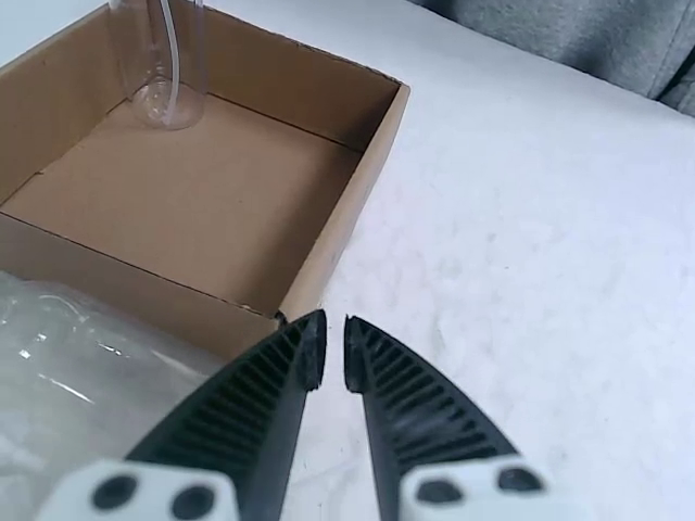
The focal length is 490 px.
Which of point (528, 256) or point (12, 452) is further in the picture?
point (528, 256)

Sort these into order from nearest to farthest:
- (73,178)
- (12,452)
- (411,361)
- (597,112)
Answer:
(411,361), (12,452), (73,178), (597,112)

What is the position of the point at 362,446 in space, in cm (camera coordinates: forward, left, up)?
(19.0, -0.2, -7.2)

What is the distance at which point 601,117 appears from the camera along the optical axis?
370mm

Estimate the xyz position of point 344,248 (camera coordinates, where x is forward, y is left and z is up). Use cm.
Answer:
(24.5, 0.6, 0.6)

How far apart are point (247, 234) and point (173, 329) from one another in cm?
7.2

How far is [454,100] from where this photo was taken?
13.88 inches

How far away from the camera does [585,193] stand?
0.310m

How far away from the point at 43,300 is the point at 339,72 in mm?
176

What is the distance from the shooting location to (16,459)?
0.515 ft

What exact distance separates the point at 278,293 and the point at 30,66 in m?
0.146

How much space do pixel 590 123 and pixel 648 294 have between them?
0.509ft

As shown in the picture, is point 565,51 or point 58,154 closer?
point 58,154

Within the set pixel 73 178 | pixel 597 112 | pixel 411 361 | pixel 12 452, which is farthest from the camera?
pixel 597 112

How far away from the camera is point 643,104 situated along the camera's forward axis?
15.46 inches

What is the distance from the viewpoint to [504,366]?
0.730ft

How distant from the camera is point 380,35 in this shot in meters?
0.393

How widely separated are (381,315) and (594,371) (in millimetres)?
103

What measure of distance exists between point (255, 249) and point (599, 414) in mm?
174

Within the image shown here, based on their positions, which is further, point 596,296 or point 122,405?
point 596,296

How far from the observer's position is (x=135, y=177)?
0.251 meters

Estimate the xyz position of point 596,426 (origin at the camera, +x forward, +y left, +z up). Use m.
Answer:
(0.213, -0.104, -0.072)

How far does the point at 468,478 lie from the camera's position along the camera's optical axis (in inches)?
3.00
